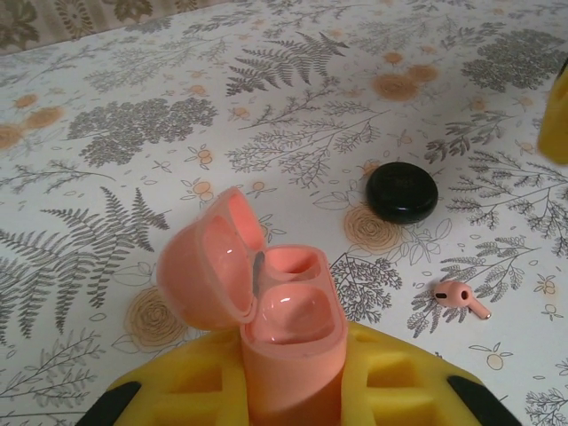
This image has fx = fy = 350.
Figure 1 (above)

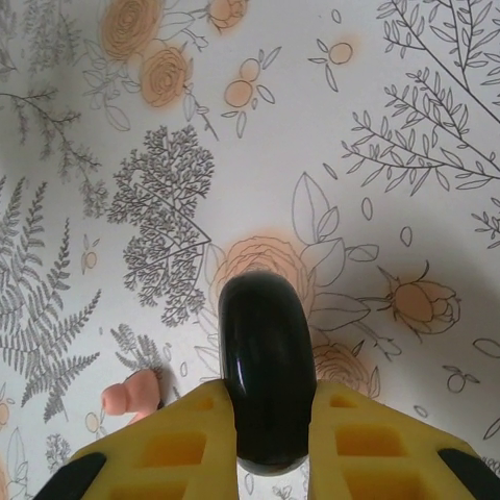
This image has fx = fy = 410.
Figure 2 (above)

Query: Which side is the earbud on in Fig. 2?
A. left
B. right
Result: A.
